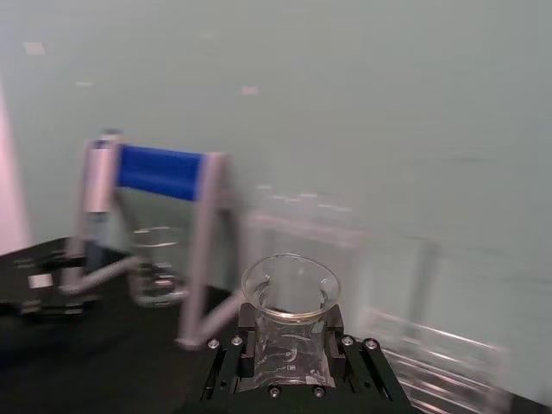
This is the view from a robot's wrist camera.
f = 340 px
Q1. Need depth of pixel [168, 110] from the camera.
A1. 60.3cm

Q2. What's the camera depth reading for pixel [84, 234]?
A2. 59.3cm

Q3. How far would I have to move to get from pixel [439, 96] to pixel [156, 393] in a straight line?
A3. 48.1cm

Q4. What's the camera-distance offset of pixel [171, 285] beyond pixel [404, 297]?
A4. 11.5cm

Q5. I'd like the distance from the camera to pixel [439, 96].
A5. 38.6cm

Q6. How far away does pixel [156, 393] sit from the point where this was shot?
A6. 40.2cm

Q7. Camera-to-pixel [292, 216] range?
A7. 47.0cm

